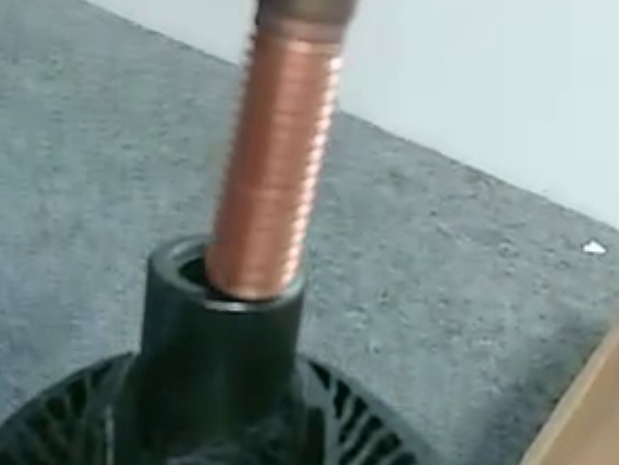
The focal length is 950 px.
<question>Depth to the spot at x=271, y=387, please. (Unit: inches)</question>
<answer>4.2 inches</answer>
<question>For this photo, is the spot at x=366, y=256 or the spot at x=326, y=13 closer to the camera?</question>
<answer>the spot at x=326, y=13</answer>
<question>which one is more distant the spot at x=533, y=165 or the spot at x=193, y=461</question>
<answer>the spot at x=533, y=165</answer>
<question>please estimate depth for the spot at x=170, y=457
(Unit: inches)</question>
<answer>4.2 inches</answer>
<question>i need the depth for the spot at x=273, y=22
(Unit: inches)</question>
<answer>3.8 inches</answer>
